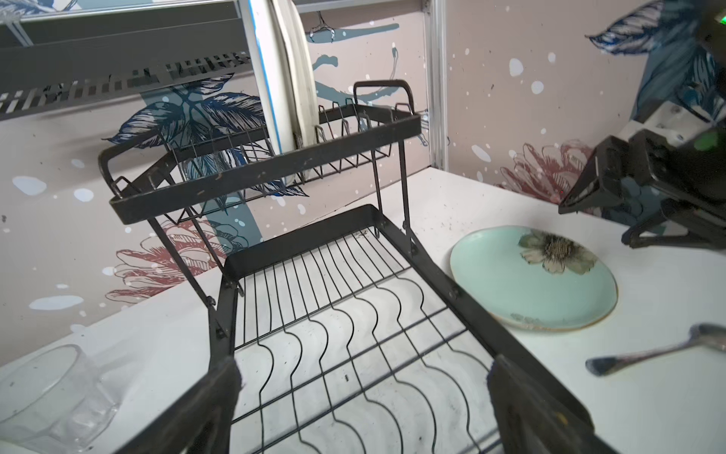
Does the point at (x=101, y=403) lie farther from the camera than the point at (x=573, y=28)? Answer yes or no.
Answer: no
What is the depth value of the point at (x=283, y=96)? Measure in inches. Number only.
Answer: 7.7
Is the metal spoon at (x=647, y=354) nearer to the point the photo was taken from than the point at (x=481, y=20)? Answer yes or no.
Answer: yes
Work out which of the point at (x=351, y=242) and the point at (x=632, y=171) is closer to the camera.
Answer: point at (x=632, y=171)
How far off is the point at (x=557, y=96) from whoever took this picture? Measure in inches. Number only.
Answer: 19.2
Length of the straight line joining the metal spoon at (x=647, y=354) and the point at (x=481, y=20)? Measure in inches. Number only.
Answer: 24.0
